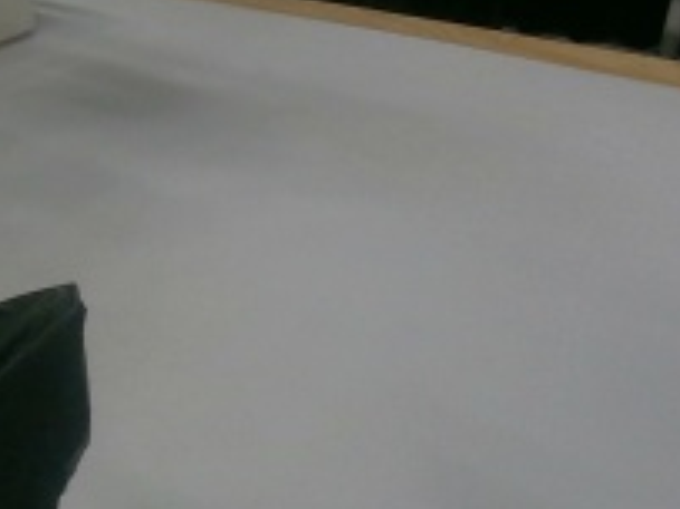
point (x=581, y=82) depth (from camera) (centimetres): 41
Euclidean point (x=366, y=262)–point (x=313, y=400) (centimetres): 7
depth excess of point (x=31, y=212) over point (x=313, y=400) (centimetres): 9
